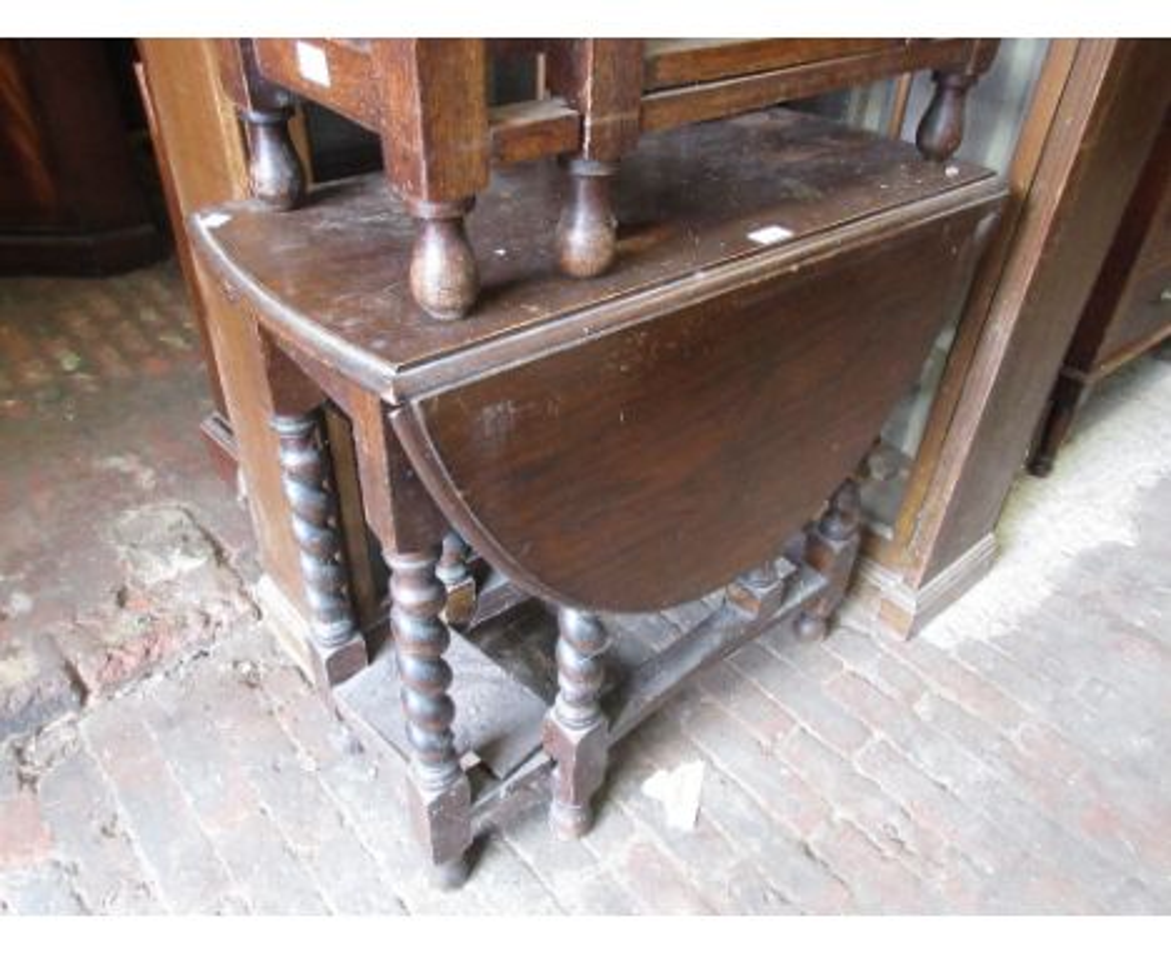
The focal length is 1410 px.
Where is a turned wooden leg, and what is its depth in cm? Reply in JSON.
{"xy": [429, 714], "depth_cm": 186.7}
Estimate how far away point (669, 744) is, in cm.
230.8
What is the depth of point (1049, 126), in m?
2.004
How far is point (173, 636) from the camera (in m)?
2.466
